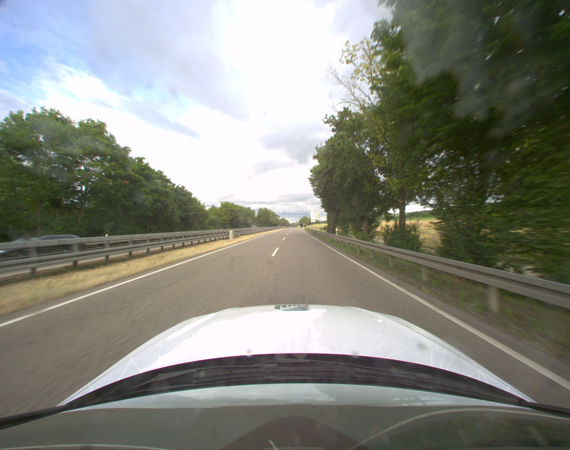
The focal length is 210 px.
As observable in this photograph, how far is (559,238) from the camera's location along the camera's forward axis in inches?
171

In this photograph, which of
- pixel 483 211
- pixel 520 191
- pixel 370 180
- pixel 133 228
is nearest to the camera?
pixel 520 191

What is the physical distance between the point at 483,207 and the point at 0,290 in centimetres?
1298

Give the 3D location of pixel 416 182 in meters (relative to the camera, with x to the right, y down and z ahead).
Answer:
(7.36, -2.34, 12.34)

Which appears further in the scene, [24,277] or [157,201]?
[157,201]

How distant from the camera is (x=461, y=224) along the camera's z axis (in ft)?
24.7

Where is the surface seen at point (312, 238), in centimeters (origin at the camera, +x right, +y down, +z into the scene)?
(255, 164, 2348)

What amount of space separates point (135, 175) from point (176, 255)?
1654 cm

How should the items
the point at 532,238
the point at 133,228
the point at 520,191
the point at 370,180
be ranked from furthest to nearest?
the point at 133,228 → the point at 370,180 → the point at 520,191 → the point at 532,238

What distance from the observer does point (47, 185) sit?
20.9m

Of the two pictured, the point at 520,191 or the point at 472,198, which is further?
the point at 472,198

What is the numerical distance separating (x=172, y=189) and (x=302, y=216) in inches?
1224

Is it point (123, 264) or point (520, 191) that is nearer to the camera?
point (520, 191)

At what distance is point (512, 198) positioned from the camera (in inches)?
210

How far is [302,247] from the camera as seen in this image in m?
14.5

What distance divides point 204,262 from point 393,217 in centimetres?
1303

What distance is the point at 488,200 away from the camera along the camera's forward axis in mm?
6283

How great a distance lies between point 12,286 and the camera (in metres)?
5.51

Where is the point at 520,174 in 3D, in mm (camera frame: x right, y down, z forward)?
(5737, -1203, 5286)

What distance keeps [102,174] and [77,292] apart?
2179 centimetres

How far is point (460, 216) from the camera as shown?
7288 millimetres

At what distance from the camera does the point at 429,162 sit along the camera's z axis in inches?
335

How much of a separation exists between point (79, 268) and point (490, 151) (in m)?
14.1
